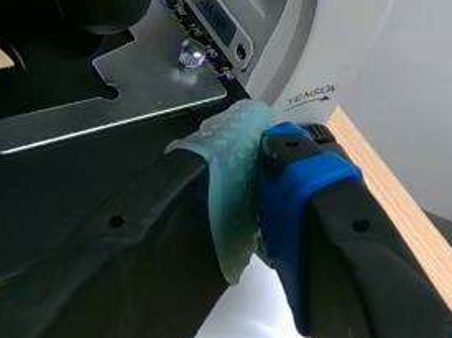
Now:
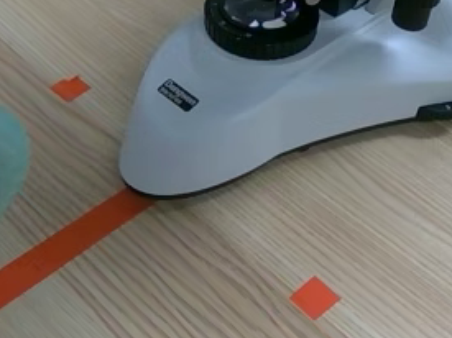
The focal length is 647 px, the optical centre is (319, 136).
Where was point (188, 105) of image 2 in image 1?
out of view
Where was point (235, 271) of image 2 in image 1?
out of view
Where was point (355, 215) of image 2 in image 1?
out of view
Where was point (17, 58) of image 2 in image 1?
out of view
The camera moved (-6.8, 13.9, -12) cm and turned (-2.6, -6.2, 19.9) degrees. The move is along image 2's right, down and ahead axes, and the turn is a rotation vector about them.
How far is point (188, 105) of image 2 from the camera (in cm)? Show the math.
Match in image 1: out of view, so can't triangulate
Estimated depth ≈ 34.6 cm
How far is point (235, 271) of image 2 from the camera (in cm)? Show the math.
Match in image 1: out of view, so can't triangulate
Estimated depth ≈ 34.4 cm
